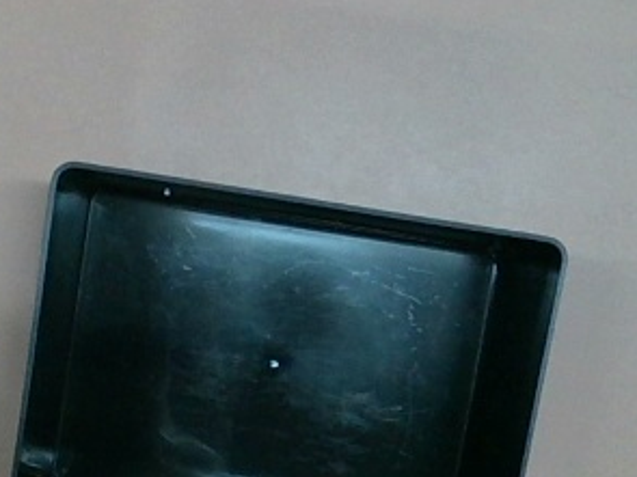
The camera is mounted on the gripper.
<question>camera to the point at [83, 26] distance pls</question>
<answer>About 59.8 centimetres</answer>
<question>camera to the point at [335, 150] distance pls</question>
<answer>About 61.8 centimetres</answer>
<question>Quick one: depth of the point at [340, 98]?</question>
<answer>About 61.8 centimetres</answer>
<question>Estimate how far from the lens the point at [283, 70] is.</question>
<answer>About 61.4 centimetres</answer>
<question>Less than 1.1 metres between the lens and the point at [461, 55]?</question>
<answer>Yes</answer>
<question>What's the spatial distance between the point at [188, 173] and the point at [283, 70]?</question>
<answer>About 10.1 centimetres</answer>
